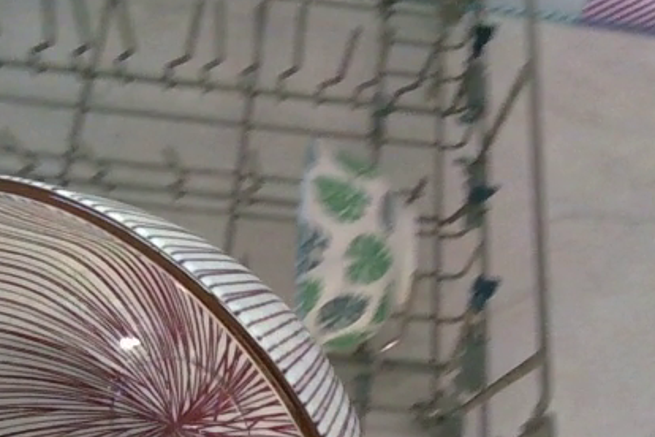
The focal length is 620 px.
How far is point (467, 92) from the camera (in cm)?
39.8
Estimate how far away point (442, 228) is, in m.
0.433
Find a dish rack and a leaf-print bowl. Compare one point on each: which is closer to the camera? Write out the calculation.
Dish rack: pixel (144, 67), depth ≈ 46.3 cm
Leaf-print bowl: pixel (355, 225), depth ≈ 29.1 cm
Comparison: 29.1 < 46.3
Closer to the camera: leaf-print bowl
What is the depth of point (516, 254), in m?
0.446
